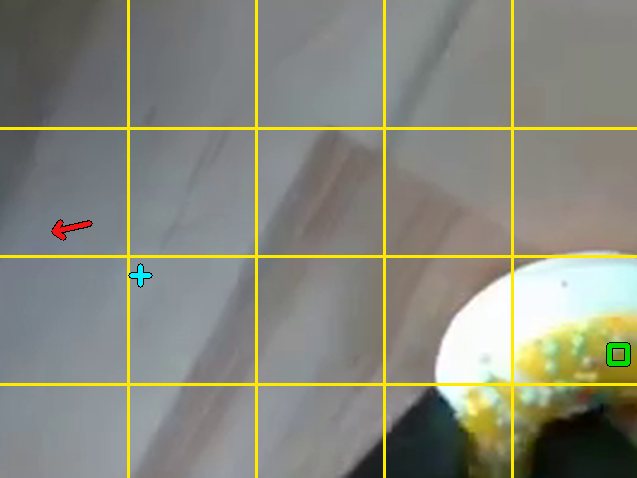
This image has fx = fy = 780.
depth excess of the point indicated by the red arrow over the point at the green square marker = 3.6 centimetres
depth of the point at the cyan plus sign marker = 11.7 centimetres
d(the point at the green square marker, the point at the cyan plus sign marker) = 6.9 centimetres
